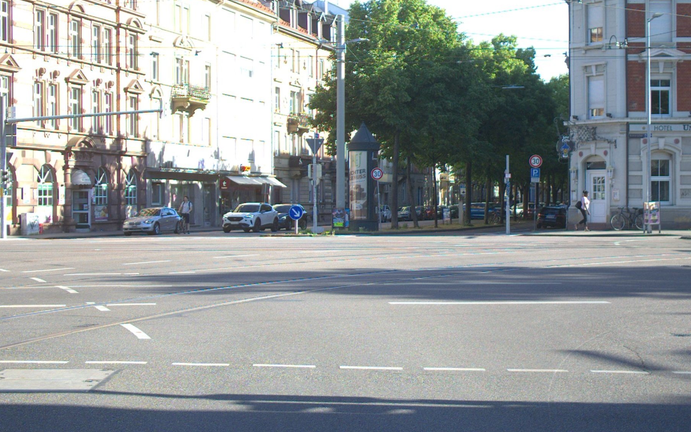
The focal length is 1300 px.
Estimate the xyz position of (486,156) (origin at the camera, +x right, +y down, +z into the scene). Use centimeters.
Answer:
(856, -362, 7918)

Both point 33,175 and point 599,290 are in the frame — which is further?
point 33,175

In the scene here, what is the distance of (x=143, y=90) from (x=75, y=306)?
59587 millimetres

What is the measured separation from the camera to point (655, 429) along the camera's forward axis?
8.46 meters

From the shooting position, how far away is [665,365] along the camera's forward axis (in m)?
11.4

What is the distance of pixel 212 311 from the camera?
51.6 feet

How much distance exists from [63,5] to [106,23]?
16.1 feet

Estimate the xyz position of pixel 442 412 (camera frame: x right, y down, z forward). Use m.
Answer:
(0.67, 1.33, 8.94)

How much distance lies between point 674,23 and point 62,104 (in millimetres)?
30474

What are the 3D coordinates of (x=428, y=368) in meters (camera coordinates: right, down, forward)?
(0.71, 1.29, 11.10)

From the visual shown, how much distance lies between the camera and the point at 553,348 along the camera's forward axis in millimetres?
12488

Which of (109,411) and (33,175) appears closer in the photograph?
(109,411)

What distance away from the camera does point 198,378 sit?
10.2 m

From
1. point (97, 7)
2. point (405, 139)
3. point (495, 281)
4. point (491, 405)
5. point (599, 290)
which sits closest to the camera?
point (491, 405)

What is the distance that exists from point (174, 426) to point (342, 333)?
206 inches

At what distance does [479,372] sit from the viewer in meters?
10.8

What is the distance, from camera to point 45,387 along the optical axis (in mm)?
9577

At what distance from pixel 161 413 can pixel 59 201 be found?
59.4m

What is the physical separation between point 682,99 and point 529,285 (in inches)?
1578

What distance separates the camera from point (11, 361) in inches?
432

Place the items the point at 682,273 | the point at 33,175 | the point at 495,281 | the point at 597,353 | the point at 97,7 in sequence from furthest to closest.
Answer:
the point at 97,7 > the point at 33,175 > the point at 682,273 > the point at 495,281 > the point at 597,353

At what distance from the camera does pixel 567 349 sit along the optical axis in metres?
12.4

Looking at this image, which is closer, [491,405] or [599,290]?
[491,405]
